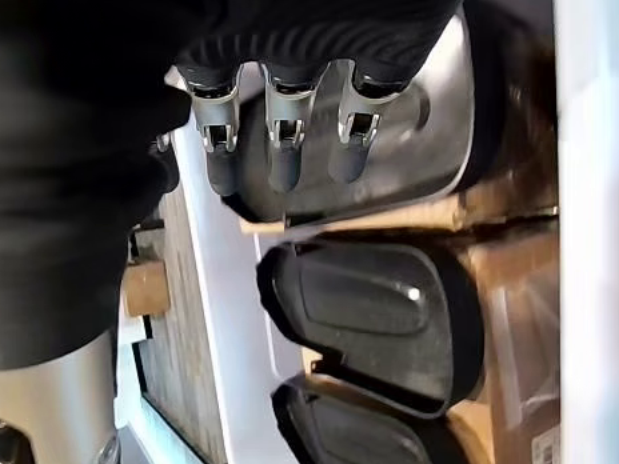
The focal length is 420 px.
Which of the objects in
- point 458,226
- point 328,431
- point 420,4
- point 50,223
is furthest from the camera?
point 328,431

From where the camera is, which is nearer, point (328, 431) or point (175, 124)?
point (175, 124)

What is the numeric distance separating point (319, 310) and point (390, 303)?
9.3cm

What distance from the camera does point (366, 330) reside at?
37.4 cm

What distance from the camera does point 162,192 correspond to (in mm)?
68

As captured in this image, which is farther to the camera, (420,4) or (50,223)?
(420,4)

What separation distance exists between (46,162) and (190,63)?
1.68 inches

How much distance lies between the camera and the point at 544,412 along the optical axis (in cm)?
35.1

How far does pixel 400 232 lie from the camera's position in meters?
0.333

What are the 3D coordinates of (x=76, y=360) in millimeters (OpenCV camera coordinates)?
(-37, 20, 62)

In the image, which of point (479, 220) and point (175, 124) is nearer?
point (175, 124)

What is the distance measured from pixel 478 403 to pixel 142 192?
13.05 inches

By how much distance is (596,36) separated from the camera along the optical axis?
0.544ft

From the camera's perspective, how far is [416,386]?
340 millimetres

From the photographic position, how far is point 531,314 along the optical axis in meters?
0.325

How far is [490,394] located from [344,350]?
129 millimetres

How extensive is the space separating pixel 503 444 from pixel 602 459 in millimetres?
156

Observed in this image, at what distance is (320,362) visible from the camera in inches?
16.99

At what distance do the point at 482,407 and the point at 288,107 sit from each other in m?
0.281

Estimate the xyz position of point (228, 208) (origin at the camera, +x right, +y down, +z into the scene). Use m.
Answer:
(-0.091, -0.026, 0.462)

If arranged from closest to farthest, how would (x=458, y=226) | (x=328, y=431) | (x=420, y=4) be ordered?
(x=420, y=4), (x=458, y=226), (x=328, y=431)

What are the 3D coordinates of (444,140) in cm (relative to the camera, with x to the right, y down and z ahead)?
(8.2, -5.6, 27.0)

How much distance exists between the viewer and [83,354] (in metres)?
0.063
